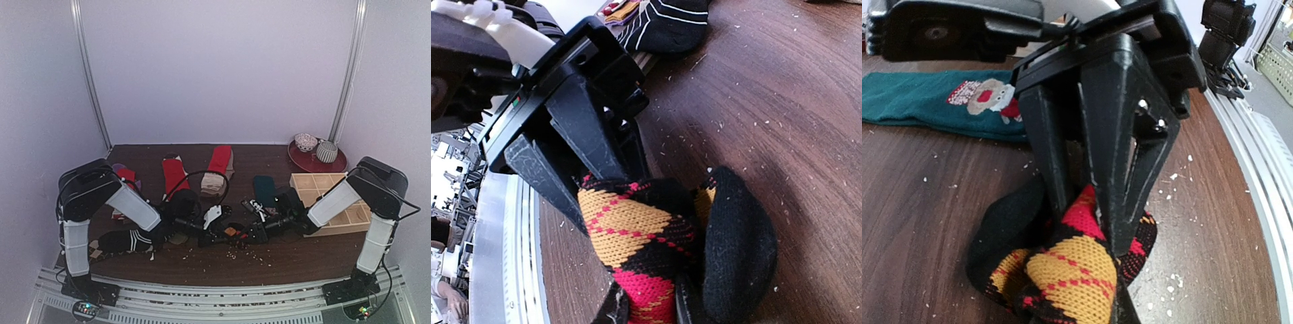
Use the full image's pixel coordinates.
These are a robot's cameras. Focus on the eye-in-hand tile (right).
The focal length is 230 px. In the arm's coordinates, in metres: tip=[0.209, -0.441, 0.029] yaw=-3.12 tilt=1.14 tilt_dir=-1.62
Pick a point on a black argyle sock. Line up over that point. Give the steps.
Black argyle sock: at (1071, 270)
Going straight down, the gripper lands at: (1085, 284)
Error right in the picture ≈ -0.010 m
Error up in the picture ≈ -0.002 m
Picture right, in the arm's axes = (cos(yaw), sin(yaw)) = (cos(-3.12), sin(-3.12)) = (-1.000, -0.022)
Picture up, in the arm's axes = (-sin(yaw), cos(yaw)) = (0.022, -1.000)
Move = error right * picture right + error up * picture up = -0.010 * (-1.000, -0.022) + (-0.002) * (0.022, -1.000) = (0.010, 0.002) m
Target = tip + move = (0.209, -0.441) + (0.010, 0.002) = (0.219, -0.439) m
Length of the move = sqrt(0.010^2 + 0.002^2) = 0.010 m
Lined up before the move (within 0.02 m)? 0.010 < 0.02, so yes
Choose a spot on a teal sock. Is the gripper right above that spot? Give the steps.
Teal sock: at (923, 101)
Going straight down, the gripper lands at: (1085, 284)
Error right in the picture ≈ -0.145 m
Error up in the picture ≈ 0.127 m
Picture right, in the arm's axes = (cos(yaw), sin(yaw)) = (cos(-3.12), sin(-3.12)) = (-1.000, -0.022)
Picture up, in the arm's axes = (-sin(yaw), cos(yaw)) = (0.022, -1.000)
Move = error right * picture right + error up * picture up = -0.145 * (-1.000, -0.022) + 0.127 * (0.022, -1.000) = (0.148, -0.124) m
Target = tip + move = (0.209, -0.441) + (0.148, -0.124) = (0.357, -0.565) m
Length of the move = sqrt(0.148^2 + (-0.124)^2) = 0.193 m
Lined up (within 0.02 m)? 0.193 >= 0.02, so no
